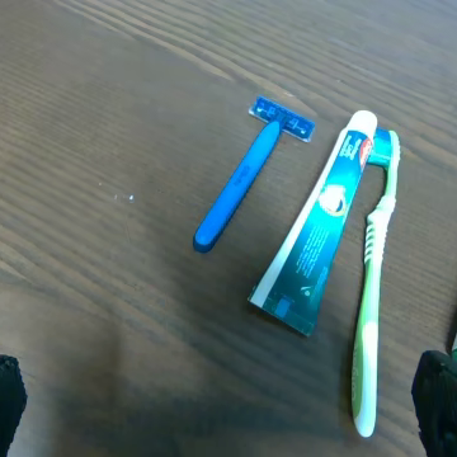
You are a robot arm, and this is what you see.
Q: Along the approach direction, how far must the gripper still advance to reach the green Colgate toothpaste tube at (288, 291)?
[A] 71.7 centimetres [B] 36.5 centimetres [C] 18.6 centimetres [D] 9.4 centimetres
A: [D] 9.4 centimetres
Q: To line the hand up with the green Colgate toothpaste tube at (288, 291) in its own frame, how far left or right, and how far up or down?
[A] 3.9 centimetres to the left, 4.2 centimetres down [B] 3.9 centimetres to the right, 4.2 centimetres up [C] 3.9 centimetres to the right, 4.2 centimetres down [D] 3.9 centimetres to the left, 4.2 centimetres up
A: [C] 3.9 centimetres to the right, 4.2 centimetres down
